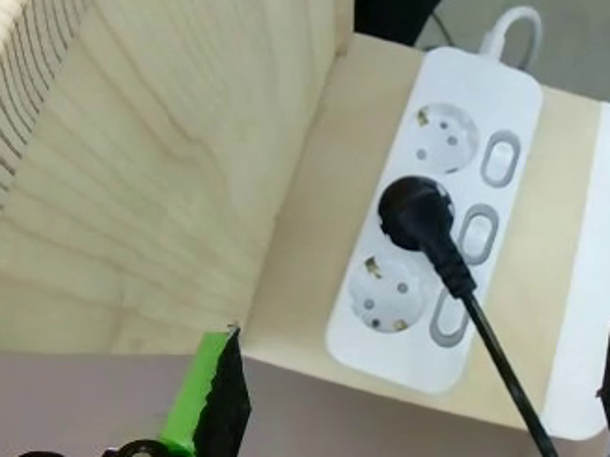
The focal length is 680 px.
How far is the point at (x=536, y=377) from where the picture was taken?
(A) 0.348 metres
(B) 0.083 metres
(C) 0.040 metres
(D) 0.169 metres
(A) 0.348 metres
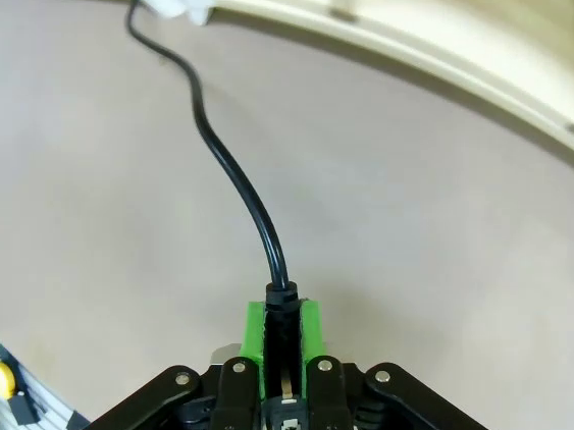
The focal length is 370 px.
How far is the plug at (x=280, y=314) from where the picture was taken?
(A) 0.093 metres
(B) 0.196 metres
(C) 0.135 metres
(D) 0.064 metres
(C) 0.135 metres
